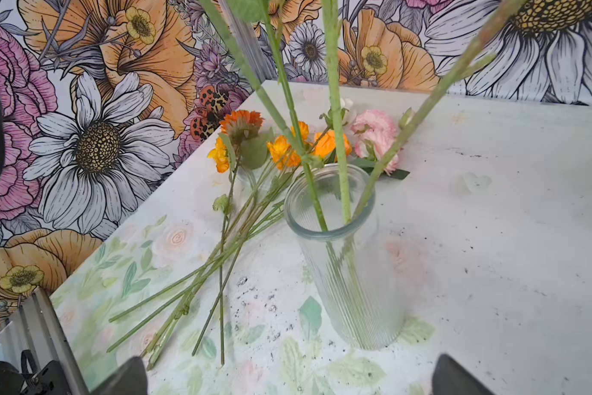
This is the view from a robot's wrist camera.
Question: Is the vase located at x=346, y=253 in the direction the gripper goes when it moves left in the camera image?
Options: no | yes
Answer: no

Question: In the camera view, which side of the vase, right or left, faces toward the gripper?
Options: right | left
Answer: left

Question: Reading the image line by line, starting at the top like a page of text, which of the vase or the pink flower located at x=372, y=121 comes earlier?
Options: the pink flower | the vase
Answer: the pink flower

